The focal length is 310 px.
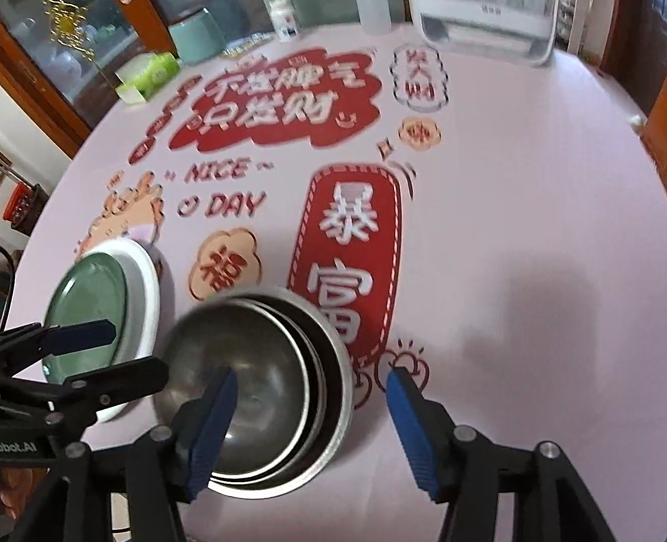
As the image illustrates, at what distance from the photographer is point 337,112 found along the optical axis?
1.219 feet

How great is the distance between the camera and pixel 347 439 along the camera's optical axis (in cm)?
21.1

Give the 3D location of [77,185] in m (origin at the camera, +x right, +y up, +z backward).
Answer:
(-0.511, 0.187, -0.450)

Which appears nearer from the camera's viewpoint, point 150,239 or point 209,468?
point 209,468

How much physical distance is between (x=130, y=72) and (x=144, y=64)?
0.04m

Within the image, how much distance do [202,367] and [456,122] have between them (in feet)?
1.24

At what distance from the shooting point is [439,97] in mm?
361

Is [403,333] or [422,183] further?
[422,183]

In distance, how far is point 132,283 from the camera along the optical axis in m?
0.28

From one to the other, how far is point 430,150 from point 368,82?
17.1cm

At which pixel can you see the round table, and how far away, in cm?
(513, 196), 27.9 cm

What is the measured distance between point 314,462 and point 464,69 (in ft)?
1.80

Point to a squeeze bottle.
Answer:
[371, 3]

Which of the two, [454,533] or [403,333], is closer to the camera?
[454,533]

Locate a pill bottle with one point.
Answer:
[284,18]

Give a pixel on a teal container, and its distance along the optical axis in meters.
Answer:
(196, 39), 0.502 meters

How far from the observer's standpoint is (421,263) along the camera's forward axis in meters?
0.26

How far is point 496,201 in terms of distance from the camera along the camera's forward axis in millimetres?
279

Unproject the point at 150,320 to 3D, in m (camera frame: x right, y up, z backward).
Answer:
(-0.178, -0.046, -0.261)

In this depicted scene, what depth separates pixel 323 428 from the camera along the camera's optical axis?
167mm

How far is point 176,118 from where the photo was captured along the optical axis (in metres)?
0.45

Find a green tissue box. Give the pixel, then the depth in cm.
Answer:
(148, 72), 50.3 cm
